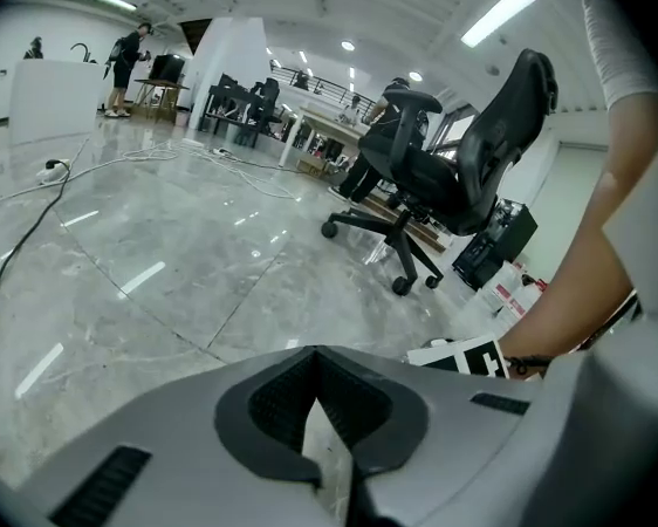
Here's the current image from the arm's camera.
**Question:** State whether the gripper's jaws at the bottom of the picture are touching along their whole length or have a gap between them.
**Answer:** The jaws have a gap between them.

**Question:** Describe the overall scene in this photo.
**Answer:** This is a bright indoor workspace with a shiny grey tiled floor, white walls and ceiling lights. Furniture and several people can be seen around the room, and cables run across the floor. Part of a grey gripper with dark jaws fills the bottom of the view, and someone's bare arm is close by on the right.

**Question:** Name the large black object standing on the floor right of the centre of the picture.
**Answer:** It is a black office chair on a wheeled base.

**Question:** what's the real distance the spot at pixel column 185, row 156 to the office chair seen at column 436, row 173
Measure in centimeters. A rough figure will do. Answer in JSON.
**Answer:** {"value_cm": 137}

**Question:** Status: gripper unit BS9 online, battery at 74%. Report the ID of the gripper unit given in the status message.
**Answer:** The gripper unit's ID is BS9.

